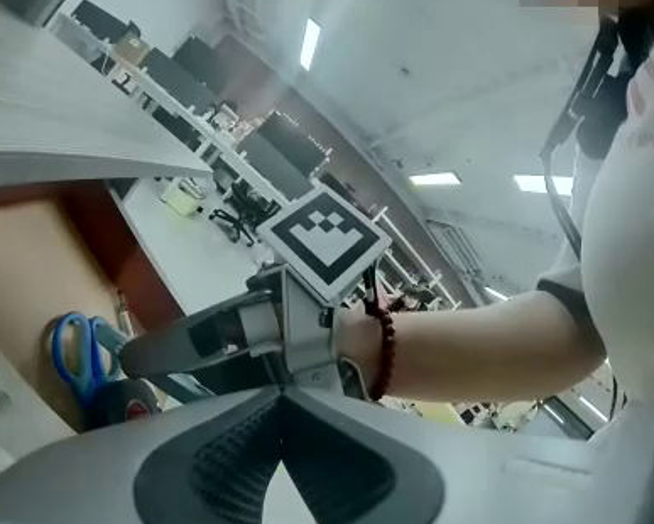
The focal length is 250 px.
> I'd like to know which is nearer the camera: pixel 431,193 or pixel 364,109.
Pixel 364,109
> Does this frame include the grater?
Nope
> Give me the range from the camera to the scissors. Answer in centimetres. Don't use digits.
Thirteen centimetres
> Tell me the distance between pixel 88,264 and pixel 51,337. Answer in centimetres. Don't use digits.
Nine centimetres
